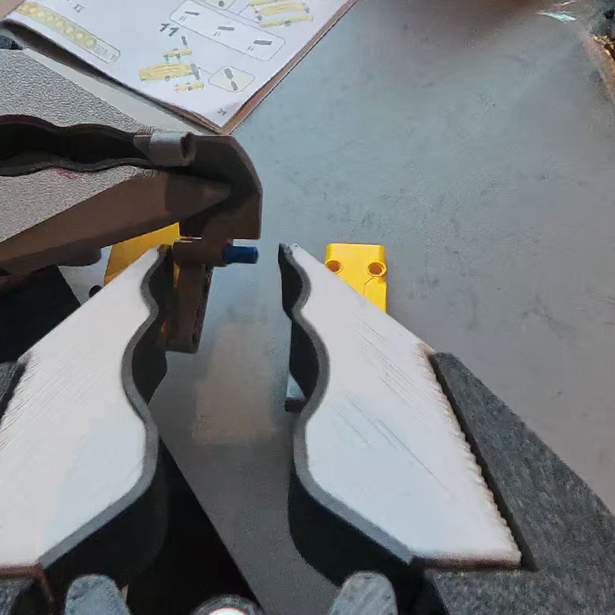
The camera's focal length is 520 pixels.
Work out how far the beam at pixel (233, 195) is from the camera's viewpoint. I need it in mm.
139 millimetres
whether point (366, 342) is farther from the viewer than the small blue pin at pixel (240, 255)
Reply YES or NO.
NO
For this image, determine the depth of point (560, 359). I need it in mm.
199 millimetres
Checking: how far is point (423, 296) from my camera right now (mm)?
212 millimetres
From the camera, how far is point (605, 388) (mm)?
195 millimetres
